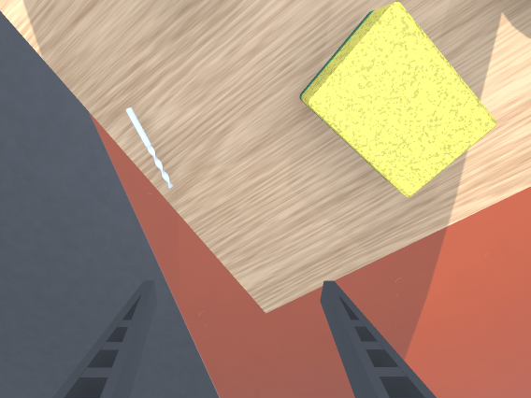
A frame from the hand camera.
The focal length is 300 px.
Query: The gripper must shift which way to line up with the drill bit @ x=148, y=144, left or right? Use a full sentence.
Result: Relative to my fingers, the drill bit @ x=148, y=144 is on my left.
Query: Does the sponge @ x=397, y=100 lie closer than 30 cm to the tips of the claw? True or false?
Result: True
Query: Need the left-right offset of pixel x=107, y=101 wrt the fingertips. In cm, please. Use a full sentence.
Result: Seen from the wrist camera, pixel x=107, y=101 is offset from the fingertips by 8.4 cm left.
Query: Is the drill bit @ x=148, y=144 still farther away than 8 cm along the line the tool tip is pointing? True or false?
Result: True
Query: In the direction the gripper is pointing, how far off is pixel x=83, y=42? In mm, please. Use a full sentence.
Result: Depth-wise, along the approach, pixel x=83, y=42 lies in front of the fingers by 119 mm.
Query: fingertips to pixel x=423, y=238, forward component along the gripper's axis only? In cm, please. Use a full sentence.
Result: For the fingertips to be even with pixel x=423, y=238, the arm must advance 11.2 cm.
